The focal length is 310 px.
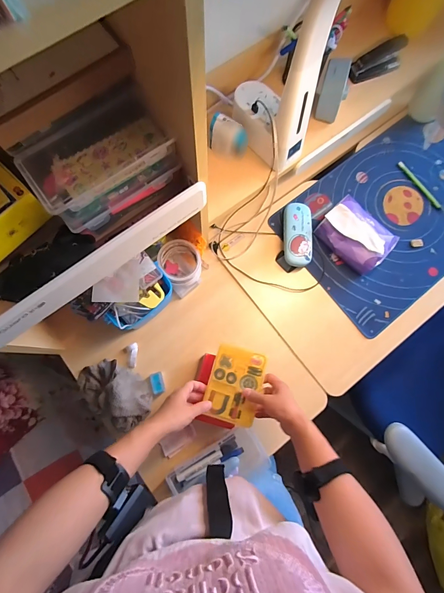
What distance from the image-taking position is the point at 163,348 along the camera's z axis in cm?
69.4

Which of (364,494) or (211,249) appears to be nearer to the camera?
(364,494)

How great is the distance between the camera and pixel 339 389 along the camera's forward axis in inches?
26.70

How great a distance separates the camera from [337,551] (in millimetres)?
377

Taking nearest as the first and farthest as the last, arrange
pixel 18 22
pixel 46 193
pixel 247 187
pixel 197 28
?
1. pixel 18 22
2. pixel 197 28
3. pixel 46 193
4. pixel 247 187

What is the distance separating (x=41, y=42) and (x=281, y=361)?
2.074 feet

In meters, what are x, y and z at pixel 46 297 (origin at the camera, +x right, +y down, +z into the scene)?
(-0.244, 0.001, 0.429)

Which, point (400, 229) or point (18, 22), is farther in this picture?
point (400, 229)

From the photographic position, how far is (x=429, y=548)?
1122mm

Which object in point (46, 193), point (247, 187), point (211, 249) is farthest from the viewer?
point (211, 249)

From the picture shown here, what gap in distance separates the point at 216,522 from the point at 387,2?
114.2cm

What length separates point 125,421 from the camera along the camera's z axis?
0.615 meters

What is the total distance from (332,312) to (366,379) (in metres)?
0.363

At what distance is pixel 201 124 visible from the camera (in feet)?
1.161

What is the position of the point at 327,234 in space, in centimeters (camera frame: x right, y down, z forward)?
(24.1, -14.2, 70.6)

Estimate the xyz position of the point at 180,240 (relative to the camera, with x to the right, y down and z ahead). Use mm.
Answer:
(-92, -123, 683)

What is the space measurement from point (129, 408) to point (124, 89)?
541 millimetres

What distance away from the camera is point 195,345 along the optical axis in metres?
0.704

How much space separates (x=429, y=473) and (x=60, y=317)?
2.925 ft

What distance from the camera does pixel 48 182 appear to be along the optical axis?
0.392 m

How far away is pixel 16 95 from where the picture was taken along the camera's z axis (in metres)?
0.345

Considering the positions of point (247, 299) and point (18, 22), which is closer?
point (18, 22)

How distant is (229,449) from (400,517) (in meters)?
1.015
